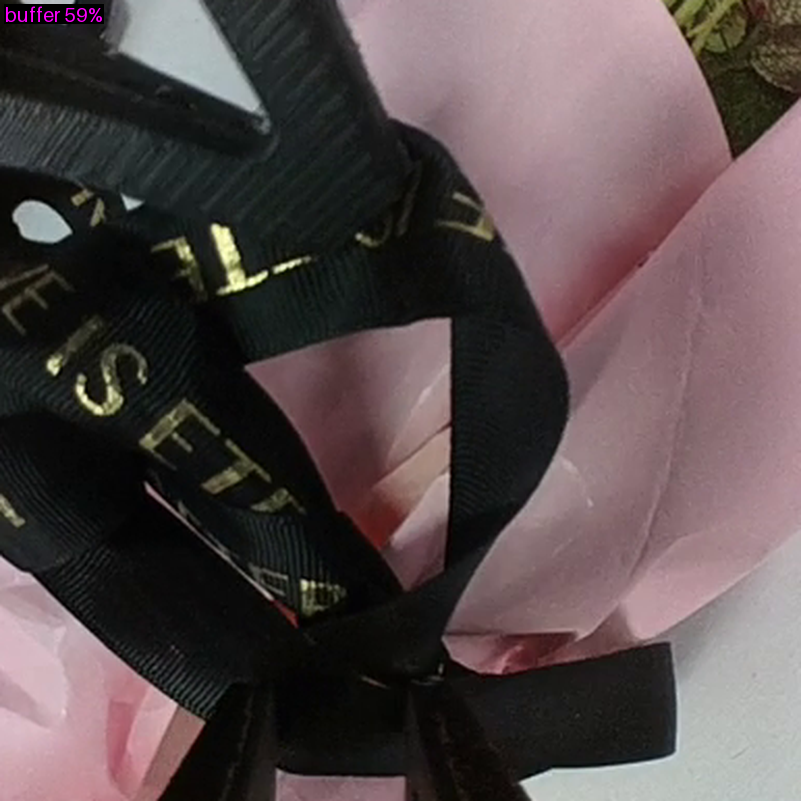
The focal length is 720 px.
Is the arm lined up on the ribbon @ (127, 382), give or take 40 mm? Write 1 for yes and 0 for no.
0
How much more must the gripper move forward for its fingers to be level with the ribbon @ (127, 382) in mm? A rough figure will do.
About 13 mm, forward only.
